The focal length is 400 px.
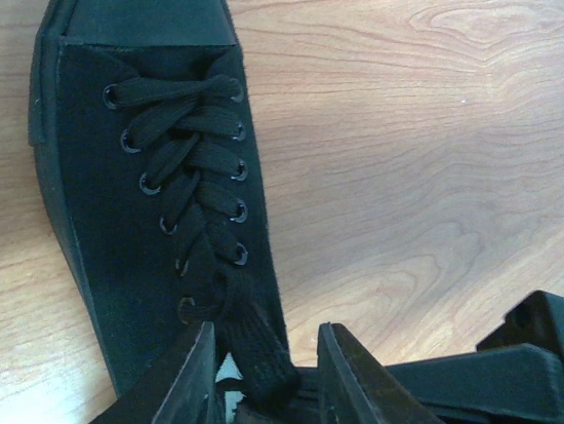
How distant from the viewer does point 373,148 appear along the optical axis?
27.0 centimetres

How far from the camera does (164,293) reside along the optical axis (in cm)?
14.3

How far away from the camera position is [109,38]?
5.42 inches

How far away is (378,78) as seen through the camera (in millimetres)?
276

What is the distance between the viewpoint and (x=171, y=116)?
0.464 ft

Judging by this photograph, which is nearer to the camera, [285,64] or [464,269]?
[285,64]

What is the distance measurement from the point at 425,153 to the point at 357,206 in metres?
0.083

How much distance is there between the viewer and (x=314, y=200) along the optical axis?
0.239m

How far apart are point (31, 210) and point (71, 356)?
6.2 centimetres

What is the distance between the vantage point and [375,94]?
273mm

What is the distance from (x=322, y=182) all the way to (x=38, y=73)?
0.515ft

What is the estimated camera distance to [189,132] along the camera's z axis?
14.6 centimetres

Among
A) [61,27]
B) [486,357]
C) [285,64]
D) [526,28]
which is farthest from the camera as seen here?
[526,28]

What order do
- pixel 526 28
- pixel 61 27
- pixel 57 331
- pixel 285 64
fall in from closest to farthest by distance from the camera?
pixel 61 27
pixel 57 331
pixel 285 64
pixel 526 28

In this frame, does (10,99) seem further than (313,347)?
No

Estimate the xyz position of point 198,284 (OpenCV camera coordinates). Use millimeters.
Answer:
(-28, 24, 133)

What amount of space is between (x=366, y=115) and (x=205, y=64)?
0.143 m

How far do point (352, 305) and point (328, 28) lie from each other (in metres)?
0.175

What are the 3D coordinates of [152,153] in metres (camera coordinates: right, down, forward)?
(-0.047, -0.021, 0.144)

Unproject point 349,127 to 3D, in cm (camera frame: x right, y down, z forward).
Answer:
(4.3, -5.4, 25.8)

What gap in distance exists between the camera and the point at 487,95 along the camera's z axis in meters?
0.357

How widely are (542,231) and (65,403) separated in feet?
1.400

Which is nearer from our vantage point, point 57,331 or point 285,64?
point 57,331
